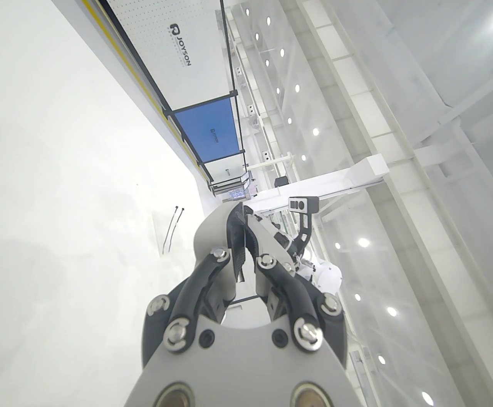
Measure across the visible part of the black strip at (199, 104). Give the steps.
Real span ≈ 82.2 cm
Endpoints: (173, 113), (237, 92)
Apparent span = √((237 - 173)² + (113 - 92)²) = 67 px
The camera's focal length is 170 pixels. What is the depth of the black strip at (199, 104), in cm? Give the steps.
Distance from the camera = focal length · real span / apparent span = 170 · 82.2 / 67 = 208.6 cm
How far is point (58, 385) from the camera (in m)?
0.128
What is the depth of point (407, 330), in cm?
291.8
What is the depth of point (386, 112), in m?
2.679
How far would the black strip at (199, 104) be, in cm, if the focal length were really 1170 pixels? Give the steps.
Distance from the camera = focal length · real span / apparent span = 1170 · 82.2 / 67 = 1435.4 cm
